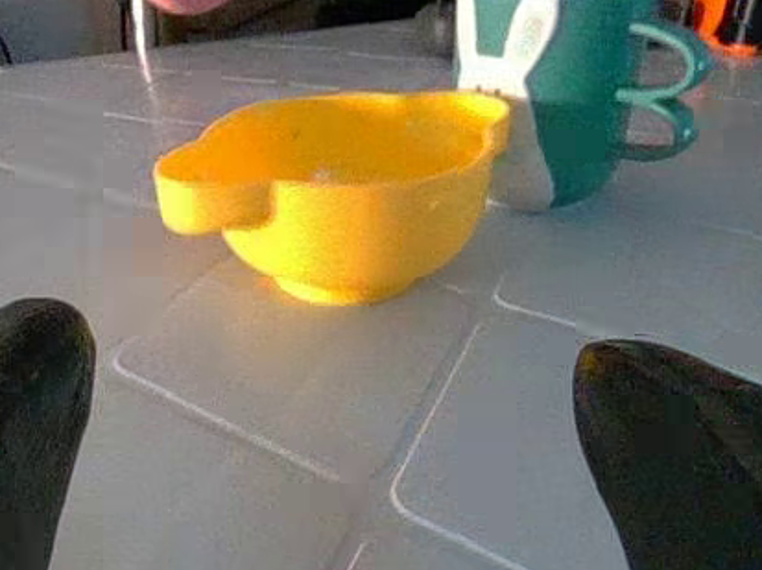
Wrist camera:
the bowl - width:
11.4 cm
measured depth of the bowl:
23.6 cm
